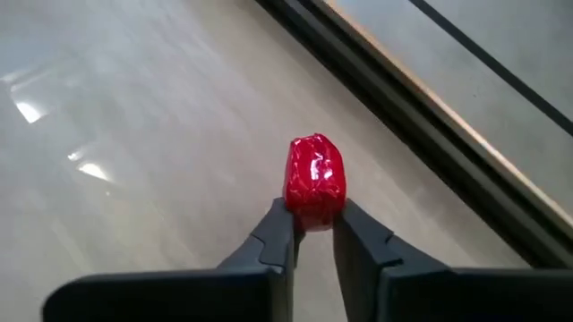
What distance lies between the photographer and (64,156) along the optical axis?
0.136 m

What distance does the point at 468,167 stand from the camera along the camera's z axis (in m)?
0.147

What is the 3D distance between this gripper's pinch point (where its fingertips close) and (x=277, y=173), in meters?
0.044

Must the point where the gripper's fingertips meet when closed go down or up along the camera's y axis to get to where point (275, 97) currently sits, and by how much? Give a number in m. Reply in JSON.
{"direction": "up", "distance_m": 0.054}

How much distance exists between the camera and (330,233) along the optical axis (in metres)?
0.141

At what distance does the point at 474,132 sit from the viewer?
157 millimetres

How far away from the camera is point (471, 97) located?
86.3 centimetres

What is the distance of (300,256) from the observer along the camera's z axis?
5.31 inches

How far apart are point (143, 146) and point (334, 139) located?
0.098 meters

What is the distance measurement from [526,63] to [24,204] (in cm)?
129.3

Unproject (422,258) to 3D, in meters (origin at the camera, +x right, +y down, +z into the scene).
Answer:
(0.029, 0.022, 0.064)

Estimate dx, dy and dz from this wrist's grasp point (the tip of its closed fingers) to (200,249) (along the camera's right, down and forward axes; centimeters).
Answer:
(-5.2, 2.1, 2.1)

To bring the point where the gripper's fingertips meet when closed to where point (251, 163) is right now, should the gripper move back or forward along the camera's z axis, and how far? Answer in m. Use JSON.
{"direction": "forward", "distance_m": 0.038}

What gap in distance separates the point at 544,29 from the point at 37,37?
1424 millimetres

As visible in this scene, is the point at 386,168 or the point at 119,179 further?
the point at 386,168

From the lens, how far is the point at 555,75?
3.201 feet

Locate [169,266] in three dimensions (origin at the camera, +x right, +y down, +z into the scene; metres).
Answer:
(-0.053, 0.046, 0.126)

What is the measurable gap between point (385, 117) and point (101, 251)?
15.4 cm

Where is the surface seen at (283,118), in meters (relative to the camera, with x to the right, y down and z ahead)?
(-0.005, -0.023, 0.158)

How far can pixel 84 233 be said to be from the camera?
12.6cm

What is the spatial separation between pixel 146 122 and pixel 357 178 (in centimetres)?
11.2

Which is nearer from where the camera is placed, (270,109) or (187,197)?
(187,197)

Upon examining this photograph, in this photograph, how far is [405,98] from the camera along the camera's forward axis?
0.156 meters

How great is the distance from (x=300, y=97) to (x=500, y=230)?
127 mm

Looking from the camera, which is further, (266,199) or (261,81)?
(261,81)
